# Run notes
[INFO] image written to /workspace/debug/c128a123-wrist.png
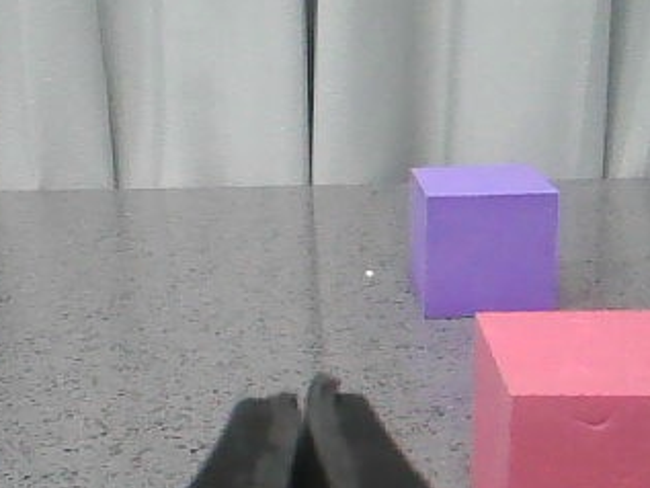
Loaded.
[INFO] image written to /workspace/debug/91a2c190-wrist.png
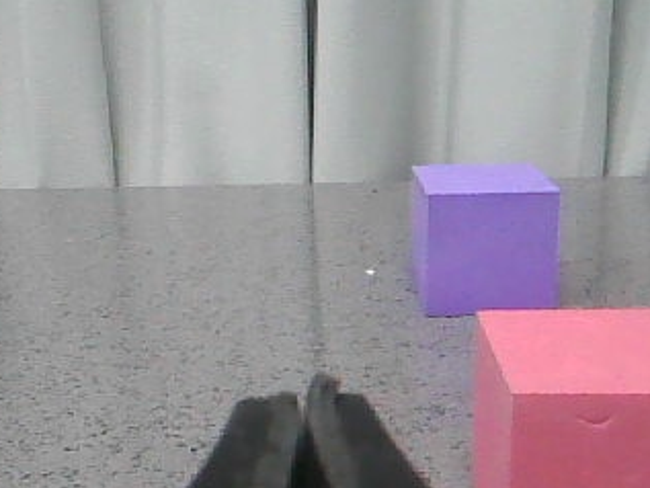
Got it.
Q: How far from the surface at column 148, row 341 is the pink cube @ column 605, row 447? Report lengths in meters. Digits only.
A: 0.24
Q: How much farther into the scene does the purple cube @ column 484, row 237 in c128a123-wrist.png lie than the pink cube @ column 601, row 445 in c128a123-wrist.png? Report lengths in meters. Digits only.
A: 0.20
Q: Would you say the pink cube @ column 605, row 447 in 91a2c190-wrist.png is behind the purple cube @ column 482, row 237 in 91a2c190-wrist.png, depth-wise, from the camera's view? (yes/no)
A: no
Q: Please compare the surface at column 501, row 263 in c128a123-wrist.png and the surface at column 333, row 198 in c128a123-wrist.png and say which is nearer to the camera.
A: surface at column 501, row 263 in c128a123-wrist.png
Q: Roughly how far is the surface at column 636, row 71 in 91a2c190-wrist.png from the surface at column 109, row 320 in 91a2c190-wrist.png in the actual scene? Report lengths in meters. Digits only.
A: 0.43
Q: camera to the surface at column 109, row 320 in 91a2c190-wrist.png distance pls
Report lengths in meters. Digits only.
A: 0.48
